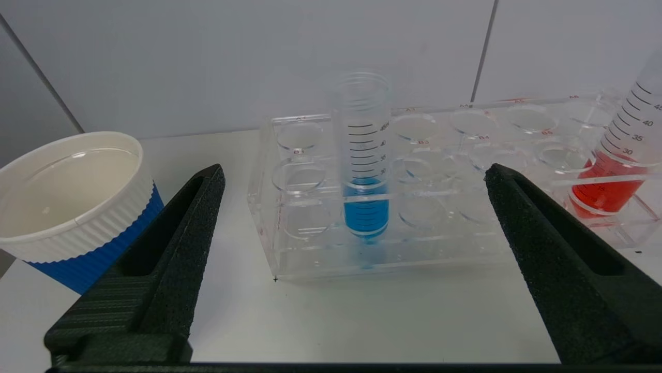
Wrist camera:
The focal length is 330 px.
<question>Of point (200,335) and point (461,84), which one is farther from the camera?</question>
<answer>Point (461,84)</answer>
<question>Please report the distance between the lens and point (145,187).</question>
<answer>19.4 centimetres</answer>
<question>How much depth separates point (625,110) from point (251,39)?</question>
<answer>11.5 centimetres</answer>
